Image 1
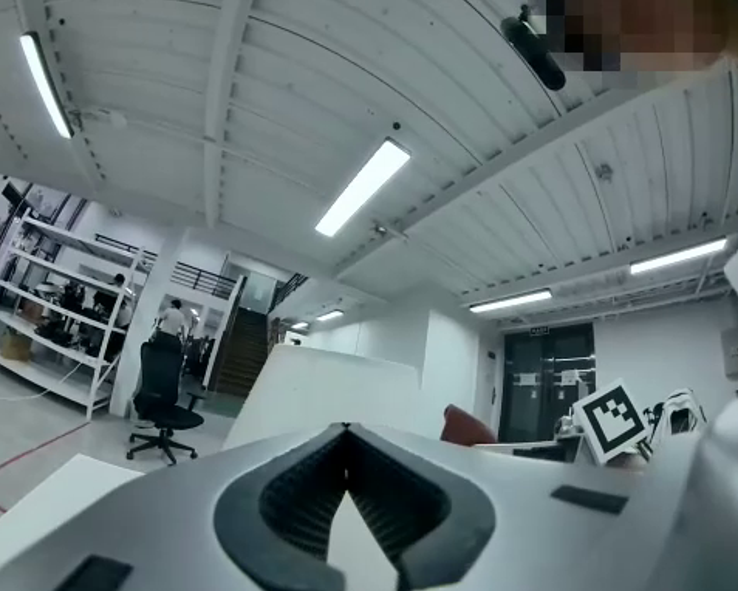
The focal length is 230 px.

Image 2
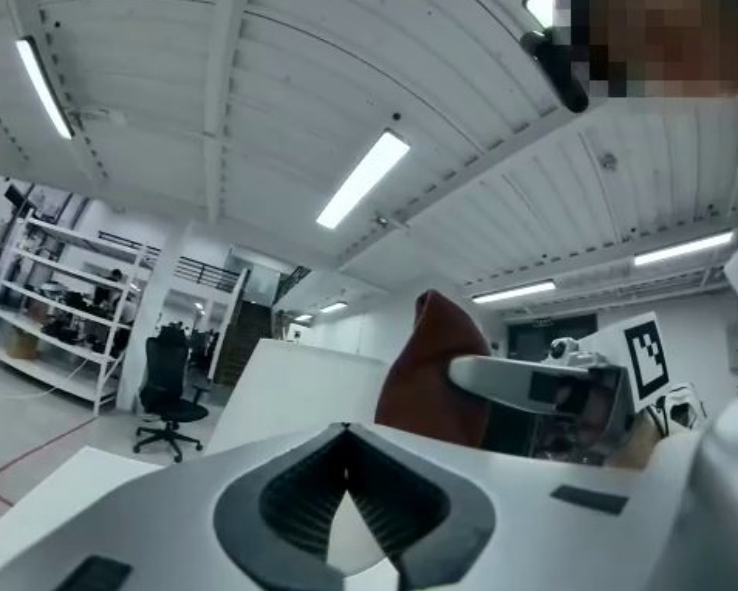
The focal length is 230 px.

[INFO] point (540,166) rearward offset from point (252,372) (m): 1.45
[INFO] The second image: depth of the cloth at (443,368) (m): 0.16
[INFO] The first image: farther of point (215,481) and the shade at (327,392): shade at (327,392)
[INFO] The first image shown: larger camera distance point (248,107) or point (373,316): point (373,316)
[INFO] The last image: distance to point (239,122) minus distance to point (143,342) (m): -0.41
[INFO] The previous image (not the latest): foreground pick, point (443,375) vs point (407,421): point (407,421)
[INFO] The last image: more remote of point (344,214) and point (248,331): point (248,331)
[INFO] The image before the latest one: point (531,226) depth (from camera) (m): 2.22
